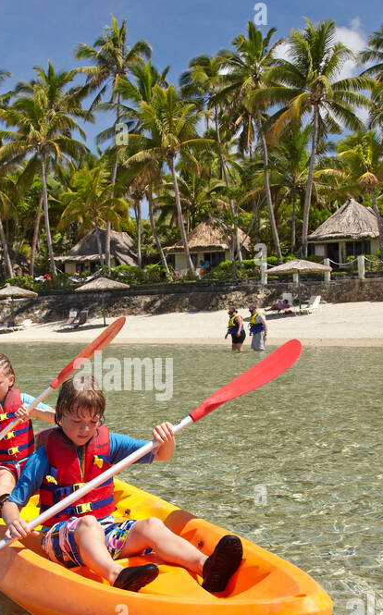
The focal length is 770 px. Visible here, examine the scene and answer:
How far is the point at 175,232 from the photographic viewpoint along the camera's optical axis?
50.4m

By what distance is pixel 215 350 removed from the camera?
25797 millimetres

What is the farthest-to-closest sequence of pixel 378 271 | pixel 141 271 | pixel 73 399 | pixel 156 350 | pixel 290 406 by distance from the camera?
1. pixel 141 271
2. pixel 378 271
3. pixel 156 350
4. pixel 290 406
5. pixel 73 399

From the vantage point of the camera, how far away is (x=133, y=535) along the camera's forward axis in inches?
159

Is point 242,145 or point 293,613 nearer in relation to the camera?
point 293,613

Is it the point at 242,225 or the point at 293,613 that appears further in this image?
the point at 242,225

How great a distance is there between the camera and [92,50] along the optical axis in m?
47.9

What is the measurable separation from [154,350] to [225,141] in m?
21.9

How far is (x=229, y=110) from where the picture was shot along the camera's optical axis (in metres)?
43.1

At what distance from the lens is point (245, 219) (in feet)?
155

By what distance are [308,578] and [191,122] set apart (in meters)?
37.1

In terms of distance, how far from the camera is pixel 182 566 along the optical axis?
382 centimetres

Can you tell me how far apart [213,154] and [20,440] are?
37675 millimetres

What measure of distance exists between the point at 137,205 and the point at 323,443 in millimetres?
35622

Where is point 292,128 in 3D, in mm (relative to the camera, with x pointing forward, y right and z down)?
(37665, 4598, -8162)

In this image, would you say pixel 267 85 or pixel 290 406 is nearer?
pixel 290 406

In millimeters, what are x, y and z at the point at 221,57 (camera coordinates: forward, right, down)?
(45499, 1548, -13717)

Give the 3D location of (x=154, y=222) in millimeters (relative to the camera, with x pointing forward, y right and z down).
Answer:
(47717, -2333, -5070)

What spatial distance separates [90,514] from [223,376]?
13.8 m

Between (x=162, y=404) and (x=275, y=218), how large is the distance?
111 ft

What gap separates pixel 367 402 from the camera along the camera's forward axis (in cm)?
1342

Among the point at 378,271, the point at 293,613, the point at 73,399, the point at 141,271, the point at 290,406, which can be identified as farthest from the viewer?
the point at 141,271

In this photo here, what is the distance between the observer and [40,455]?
442 centimetres
